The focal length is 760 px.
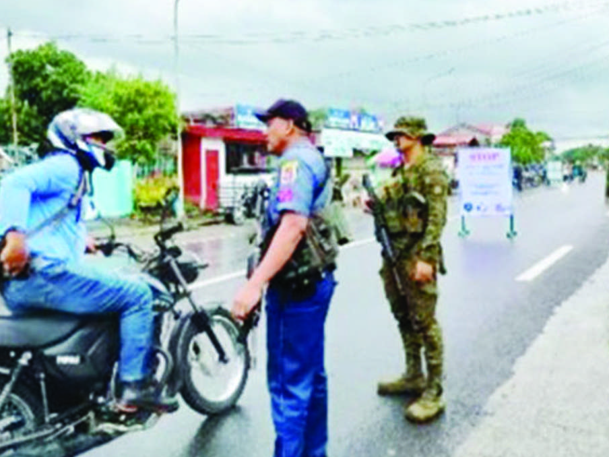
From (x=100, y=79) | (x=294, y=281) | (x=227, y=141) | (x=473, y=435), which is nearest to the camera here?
(x=294, y=281)

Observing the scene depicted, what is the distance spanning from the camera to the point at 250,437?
4.28m

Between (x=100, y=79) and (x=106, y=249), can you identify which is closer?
(x=106, y=249)

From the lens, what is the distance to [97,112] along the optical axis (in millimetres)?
3907

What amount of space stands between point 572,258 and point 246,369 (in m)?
8.36

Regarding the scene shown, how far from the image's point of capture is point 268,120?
3499 mm

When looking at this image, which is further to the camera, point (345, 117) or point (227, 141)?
point (345, 117)

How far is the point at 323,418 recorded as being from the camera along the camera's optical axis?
3716 millimetres

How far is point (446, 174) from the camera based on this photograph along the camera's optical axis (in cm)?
484

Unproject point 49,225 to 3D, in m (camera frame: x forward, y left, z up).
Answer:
(3.55, 1.18, 0.01)

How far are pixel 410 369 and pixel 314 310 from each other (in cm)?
180

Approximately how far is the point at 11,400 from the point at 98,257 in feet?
3.60

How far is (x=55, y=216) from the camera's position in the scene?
356 cm

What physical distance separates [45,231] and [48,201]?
0.14 meters

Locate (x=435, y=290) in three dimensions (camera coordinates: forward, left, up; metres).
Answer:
(4.74, -0.82, -0.39)

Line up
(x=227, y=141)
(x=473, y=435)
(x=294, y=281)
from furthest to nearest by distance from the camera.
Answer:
1. (x=227, y=141)
2. (x=473, y=435)
3. (x=294, y=281)

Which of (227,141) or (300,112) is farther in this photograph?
(227,141)

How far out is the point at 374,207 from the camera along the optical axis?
16.1 feet

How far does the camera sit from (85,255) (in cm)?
427

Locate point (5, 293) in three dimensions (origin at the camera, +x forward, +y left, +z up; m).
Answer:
(3.57, 1.40, -0.30)

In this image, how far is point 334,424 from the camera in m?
4.48

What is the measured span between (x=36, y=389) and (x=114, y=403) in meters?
0.39

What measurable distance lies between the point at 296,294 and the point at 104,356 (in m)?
1.02
